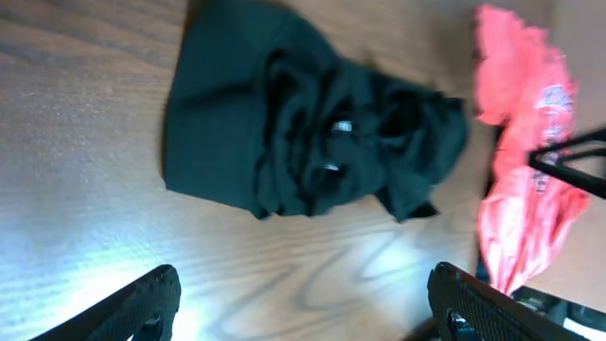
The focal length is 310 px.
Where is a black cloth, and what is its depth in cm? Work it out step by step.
Location: (301, 133)
Opposite edges: (285, 214), (336, 54)
Size in pixels = √((336 − 285)² + (214 − 54)²) = 168 px
Physical size ≈ 14.7 cm
Depth = focal length × physical size ÷ size in pixels = 310 × 14.7 ÷ 168 = 27.1 cm
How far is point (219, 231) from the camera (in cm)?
26.5
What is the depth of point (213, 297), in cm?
27.0
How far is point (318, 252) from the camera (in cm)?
34.6
